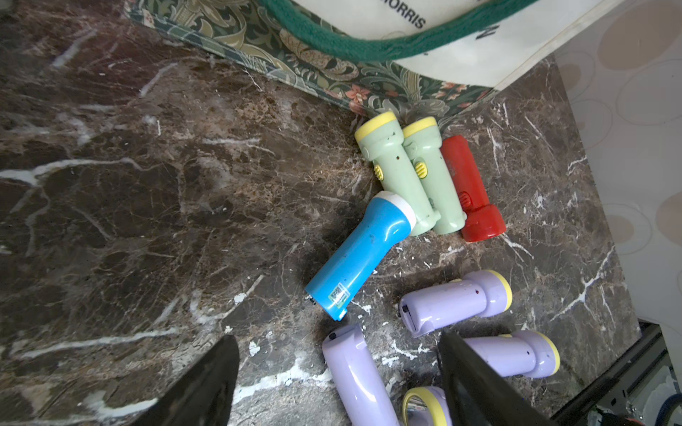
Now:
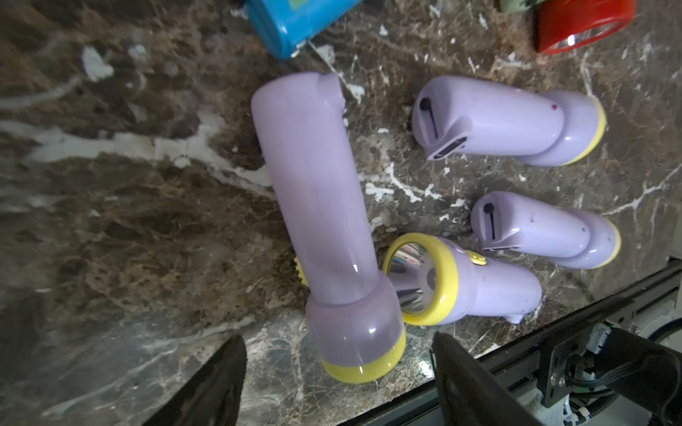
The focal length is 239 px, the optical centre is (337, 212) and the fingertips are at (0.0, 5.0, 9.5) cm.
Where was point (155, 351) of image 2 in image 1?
out of view
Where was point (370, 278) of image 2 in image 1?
out of view
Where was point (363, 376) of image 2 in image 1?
out of view
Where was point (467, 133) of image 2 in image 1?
[430, 329]
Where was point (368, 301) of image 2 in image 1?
out of view
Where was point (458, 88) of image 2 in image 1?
[420, 305]
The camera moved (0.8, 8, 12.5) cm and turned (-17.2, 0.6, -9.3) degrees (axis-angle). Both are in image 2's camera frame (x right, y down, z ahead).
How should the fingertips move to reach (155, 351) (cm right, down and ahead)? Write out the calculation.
Match in image 1: out of view, so can't triangulate
Depth ≈ 10.7 cm
Right of the camera ≈ -8.2 cm
Down from the camera ≈ 5.8 cm
Offset = (right, down, depth) − fingertips = (-8.2, 5.8, 10.7) − (0.0, 5.0, 9.5) = (-8.2, 0.8, 1.2) cm
Between the fingers? no
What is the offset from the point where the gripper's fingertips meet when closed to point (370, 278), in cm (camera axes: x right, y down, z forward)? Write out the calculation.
Match in image 1: out of view, so can't triangulate
Depth ≈ 10.5 cm
Right of the camera ≈ 1.4 cm
Down from the camera ≈ 2.7 cm
Offset = (right, down, depth) − fingertips = (1.4, 2.7, 10.5) − (0.0, 5.0, 9.5) = (1.4, -2.3, 1.0) cm
Between the fingers? no
